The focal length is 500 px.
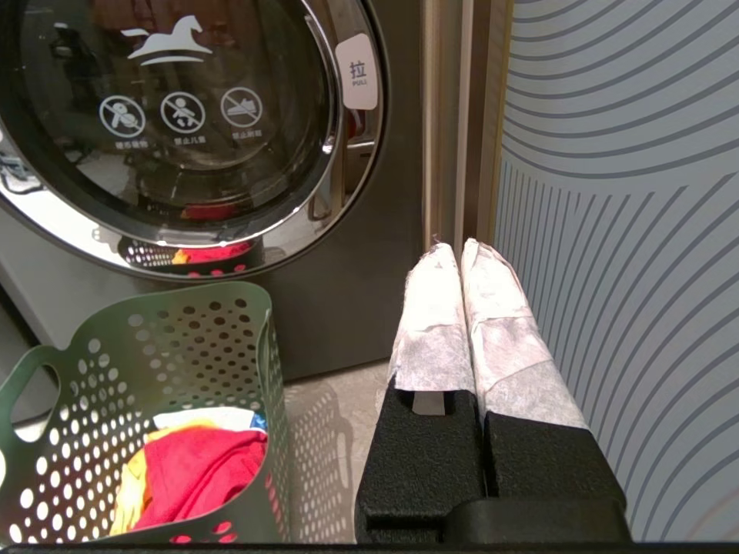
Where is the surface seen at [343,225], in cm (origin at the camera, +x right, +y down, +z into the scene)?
(-4.0, -8.2, 80.7)

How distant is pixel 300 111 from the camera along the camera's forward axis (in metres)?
0.698

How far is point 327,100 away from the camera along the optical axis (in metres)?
0.692

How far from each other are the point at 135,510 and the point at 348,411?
0.362 m

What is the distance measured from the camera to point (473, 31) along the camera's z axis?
0.295 meters

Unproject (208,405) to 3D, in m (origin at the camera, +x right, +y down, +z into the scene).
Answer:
(-0.277, 0.224, 0.893)

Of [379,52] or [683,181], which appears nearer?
[683,181]

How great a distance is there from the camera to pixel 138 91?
25.62 inches

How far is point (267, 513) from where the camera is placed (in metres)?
0.572

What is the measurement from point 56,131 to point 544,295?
0.638 metres

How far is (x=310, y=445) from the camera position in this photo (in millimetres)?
870

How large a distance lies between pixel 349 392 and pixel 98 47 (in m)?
0.664

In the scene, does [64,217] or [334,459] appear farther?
[334,459]

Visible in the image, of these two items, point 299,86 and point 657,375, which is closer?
point 657,375

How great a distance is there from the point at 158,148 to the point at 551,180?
1.854 ft

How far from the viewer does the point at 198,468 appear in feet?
2.424

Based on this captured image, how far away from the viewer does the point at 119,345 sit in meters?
0.784

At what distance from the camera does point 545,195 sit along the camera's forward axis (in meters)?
0.315

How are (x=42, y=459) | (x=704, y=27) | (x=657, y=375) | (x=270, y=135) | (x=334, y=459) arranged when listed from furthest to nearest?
(x=334, y=459) → (x=270, y=135) → (x=42, y=459) → (x=657, y=375) → (x=704, y=27)

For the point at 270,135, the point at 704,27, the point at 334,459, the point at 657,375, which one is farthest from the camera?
the point at 334,459

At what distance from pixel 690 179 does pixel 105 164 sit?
70.3 centimetres

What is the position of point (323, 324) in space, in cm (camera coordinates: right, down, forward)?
(-8.1, 8.6, 92.1)

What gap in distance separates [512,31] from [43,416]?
3.487 ft
